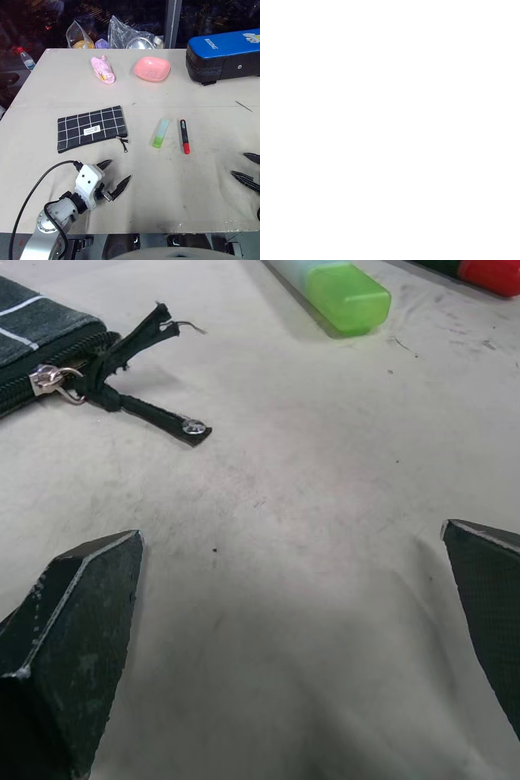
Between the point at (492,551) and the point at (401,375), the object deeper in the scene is the point at (401,375).
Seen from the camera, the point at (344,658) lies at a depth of 95mm.
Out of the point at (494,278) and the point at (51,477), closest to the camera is the point at (51,477).
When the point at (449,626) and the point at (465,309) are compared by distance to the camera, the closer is the point at (449,626).
